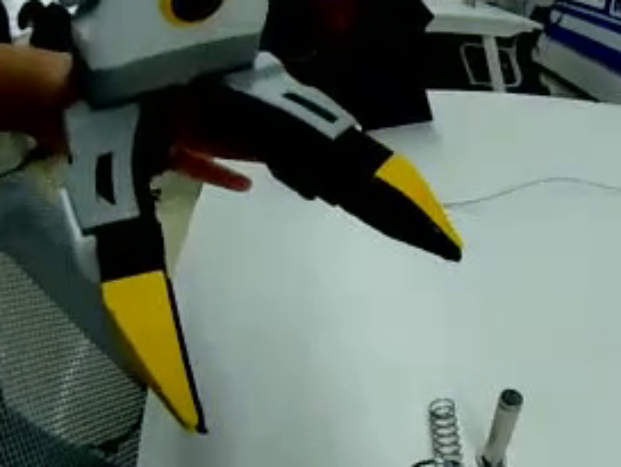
What's the camera depth reading for the spot at pixel (421, 326)? In millimeters, please. Just the number.
319

From the camera, how far is the spot at pixel (583, 149)? In millimeters, please. Just the number.
587

Give the depth of the spot at pixel (305, 60) relative to the camera. In millimeters, please. Just the number.
527

In terms of distance to the camera, which is greater: the spot at pixel (344, 449) or the spot at pixel (142, 99)?
spot at pixel (344, 449)

